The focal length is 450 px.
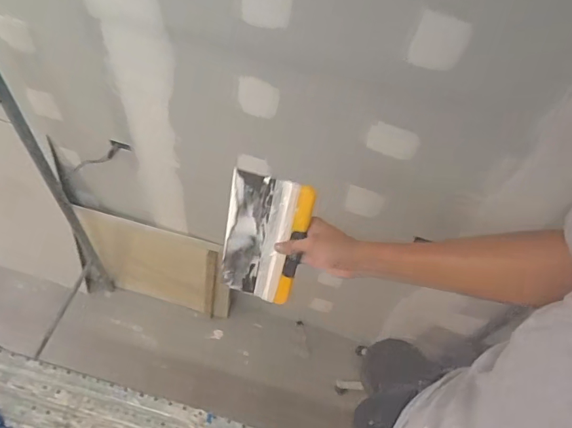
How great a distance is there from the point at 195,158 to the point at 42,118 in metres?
0.60

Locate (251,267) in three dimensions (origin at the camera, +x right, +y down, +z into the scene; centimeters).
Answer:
(-5.7, 8.8, 73.0)

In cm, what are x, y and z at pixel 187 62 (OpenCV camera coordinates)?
(-25.2, -38.5, 116.2)

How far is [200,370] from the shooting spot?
2002 millimetres

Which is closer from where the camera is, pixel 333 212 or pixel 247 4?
pixel 247 4

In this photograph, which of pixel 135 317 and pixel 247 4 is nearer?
pixel 247 4

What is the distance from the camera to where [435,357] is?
1.86 meters

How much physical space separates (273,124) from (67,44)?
2.174 feet

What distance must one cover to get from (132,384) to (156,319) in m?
0.34

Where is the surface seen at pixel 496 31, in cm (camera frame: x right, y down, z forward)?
(39.0, -34.0, 87.6)

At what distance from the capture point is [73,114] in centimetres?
155.6

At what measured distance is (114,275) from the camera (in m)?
2.10

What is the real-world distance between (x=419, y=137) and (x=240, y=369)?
139.3 cm

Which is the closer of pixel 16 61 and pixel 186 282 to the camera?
pixel 16 61

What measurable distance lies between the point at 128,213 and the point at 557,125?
5.090ft

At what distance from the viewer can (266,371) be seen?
206.2cm

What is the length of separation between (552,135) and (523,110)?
0.299 ft

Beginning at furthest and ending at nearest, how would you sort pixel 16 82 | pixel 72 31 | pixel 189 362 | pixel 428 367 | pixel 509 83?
pixel 189 362
pixel 428 367
pixel 16 82
pixel 72 31
pixel 509 83

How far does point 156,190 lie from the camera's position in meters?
1.80

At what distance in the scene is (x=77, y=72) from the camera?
142.0cm

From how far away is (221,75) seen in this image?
3.877ft

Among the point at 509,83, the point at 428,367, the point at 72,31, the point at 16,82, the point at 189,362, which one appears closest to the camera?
the point at 509,83

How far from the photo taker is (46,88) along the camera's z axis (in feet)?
4.86
